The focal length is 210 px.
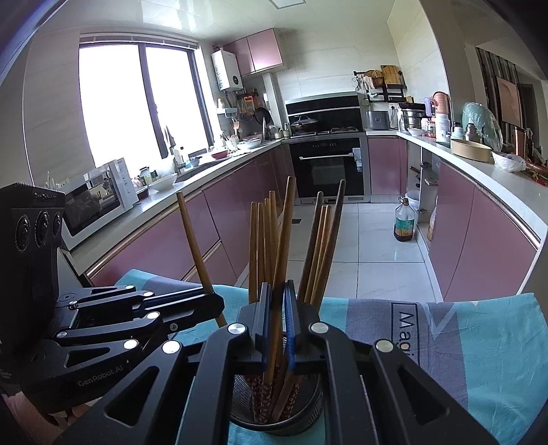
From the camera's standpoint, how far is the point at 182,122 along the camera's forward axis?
170.7 centimetres

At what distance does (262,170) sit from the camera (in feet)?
5.778

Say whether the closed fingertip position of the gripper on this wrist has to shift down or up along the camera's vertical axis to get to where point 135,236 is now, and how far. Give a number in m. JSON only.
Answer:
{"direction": "up", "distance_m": 0.038}

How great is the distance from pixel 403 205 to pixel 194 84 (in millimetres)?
2398

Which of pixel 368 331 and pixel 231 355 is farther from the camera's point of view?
pixel 368 331

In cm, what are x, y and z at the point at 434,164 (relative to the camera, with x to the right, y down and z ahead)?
(101.6, -46.2, 100.7)

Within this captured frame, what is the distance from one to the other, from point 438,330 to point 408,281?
114.1cm

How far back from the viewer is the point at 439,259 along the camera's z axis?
0.935 metres

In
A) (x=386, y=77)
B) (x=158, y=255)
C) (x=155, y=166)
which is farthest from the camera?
(x=386, y=77)

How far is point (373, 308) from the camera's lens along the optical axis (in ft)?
0.834

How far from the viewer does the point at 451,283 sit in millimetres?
728

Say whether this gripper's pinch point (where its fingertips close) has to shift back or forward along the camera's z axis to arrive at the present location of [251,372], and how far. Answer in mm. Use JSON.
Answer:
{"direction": "back", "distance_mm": 66}

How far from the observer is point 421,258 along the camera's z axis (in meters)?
1.256

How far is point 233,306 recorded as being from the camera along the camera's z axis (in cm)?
32.0

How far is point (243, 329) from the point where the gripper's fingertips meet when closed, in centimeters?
5.7

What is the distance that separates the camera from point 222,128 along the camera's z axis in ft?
6.711

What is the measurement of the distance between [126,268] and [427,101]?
216.4cm

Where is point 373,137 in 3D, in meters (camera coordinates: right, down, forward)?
(0.962, -0.981, 1.758)

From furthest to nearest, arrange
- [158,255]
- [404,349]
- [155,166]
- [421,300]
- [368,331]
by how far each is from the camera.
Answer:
1. [155,166]
2. [421,300]
3. [158,255]
4. [368,331]
5. [404,349]

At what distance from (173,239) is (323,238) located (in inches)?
33.93

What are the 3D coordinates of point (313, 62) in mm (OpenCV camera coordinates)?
(463, -2169, 1911)

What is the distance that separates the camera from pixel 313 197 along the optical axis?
235.7 cm

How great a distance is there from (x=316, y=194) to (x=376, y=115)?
112.9cm

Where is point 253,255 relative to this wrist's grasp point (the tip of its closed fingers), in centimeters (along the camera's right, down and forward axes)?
(-1.8, -2.2, 3.2)

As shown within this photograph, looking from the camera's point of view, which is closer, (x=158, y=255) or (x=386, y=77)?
(x=158, y=255)

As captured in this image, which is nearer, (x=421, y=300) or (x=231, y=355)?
(x=231, y=355)

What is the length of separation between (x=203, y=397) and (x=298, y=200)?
8.064 ft
